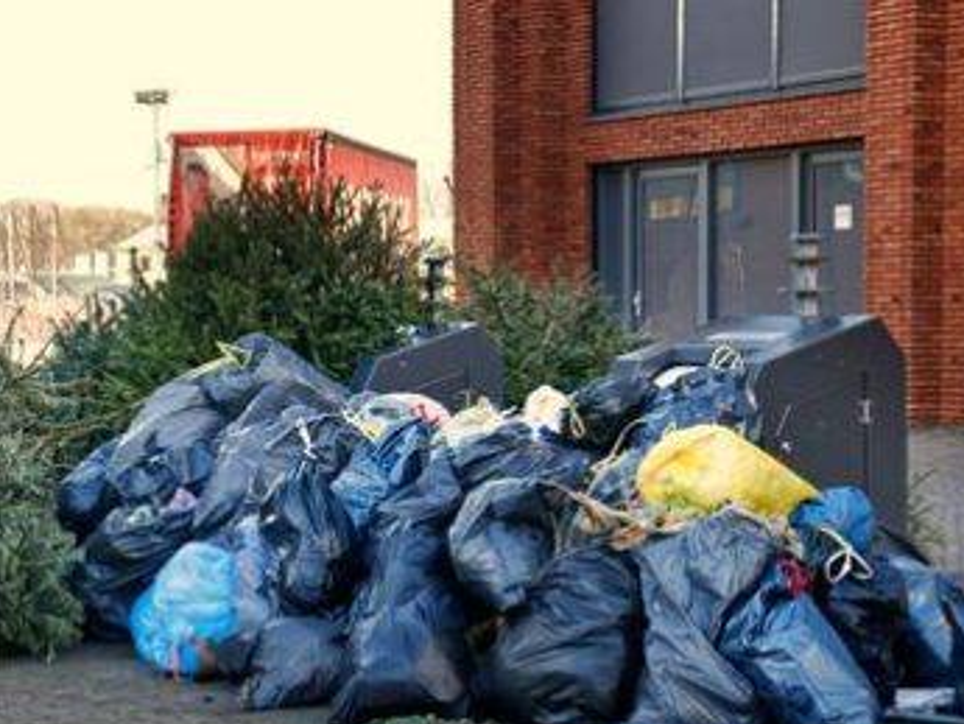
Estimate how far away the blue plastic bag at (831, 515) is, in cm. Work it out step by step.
Opposite edges: (790, 519), (878, 519)
Physical size ≈ 33.9 cm
Size in the image = 878 − 790 = 88 px
Focal length ≈ 2040 px
Depth = focal length × physical size ÷ size in the image = 2040 × 33.9 ÷ 88 = 785.9 cm
